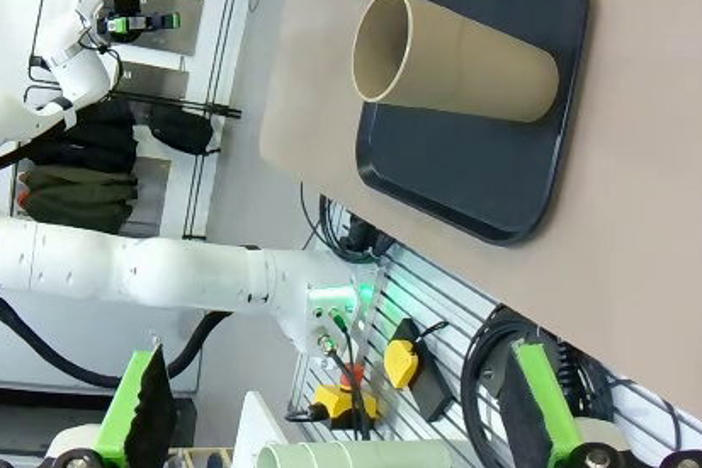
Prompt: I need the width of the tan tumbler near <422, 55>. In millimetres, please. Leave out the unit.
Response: 73

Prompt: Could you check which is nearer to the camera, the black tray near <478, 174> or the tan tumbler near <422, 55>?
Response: tan tumbler

